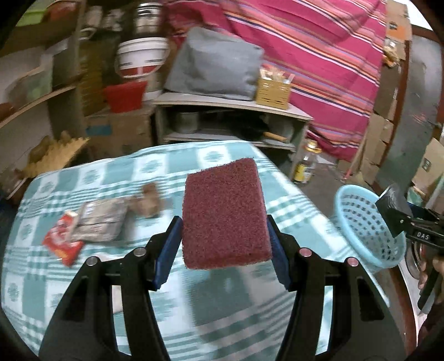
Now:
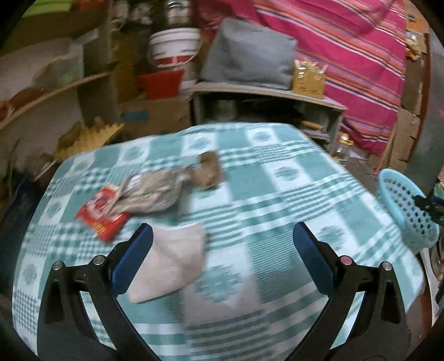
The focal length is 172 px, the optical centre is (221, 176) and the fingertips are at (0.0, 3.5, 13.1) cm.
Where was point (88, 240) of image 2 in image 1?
[54, 263]
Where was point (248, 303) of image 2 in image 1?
[181, 325]
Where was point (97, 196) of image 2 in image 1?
[59, 223]
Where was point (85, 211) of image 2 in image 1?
[50, 237]
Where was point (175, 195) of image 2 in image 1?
[118, 227]
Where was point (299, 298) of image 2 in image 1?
[228, 324]
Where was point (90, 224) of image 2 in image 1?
[53, 250]
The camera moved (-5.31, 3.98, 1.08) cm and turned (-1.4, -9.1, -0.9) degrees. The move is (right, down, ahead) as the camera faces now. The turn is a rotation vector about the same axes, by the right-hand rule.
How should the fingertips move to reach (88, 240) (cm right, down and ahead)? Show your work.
Match in image 1: (54, 263)
Lens distortion: too large to triangulate
Depth by eye ≈ 18.2 cm
Right of the camera ≈ -19.7 cm
Down from the camera ≈ 9.4 cm
From the fingertips = (right, down, depth) − fingertips = (-19.7, 9.4, 18.2) − (0.0, 3.5, 13.1) = (-19.7, 5.9, 5.1) cm
Between the fingers? no
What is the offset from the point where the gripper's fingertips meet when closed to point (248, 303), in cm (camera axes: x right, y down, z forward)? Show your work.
Match in image 1: (181, 325)
Lens distortion: too large to triangulate
Depth by eye ≈ 13.8 cm
Right of the camera ≈ 2.7 cm
Down from the camera ≈ 12.9 cm
From the fingertips = (right, down, depth) − fingertips = (2.7, 12.9, 13.8) − (0.0, 3.5, 13.1) = (2.7, 9.4, 0.7) cm
Between the fingers? no
